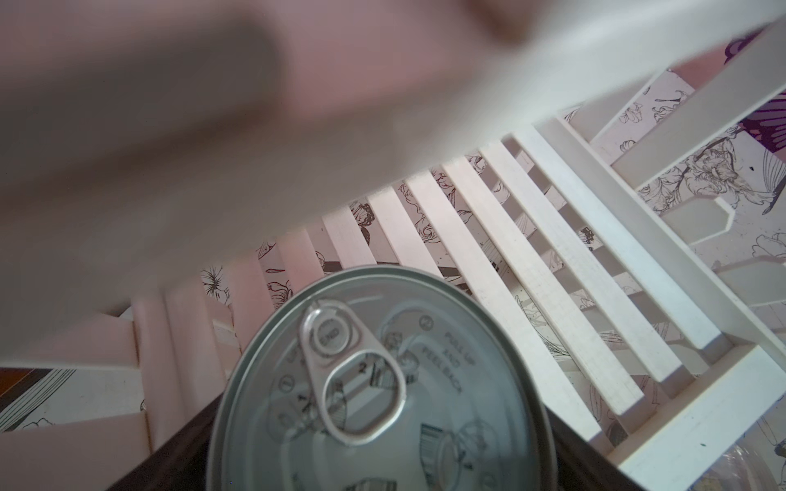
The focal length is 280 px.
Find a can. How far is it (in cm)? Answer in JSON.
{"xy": [380, 393], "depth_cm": 6.4}
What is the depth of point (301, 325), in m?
0.068
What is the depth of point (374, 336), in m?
0.068
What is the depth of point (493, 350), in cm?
6.7
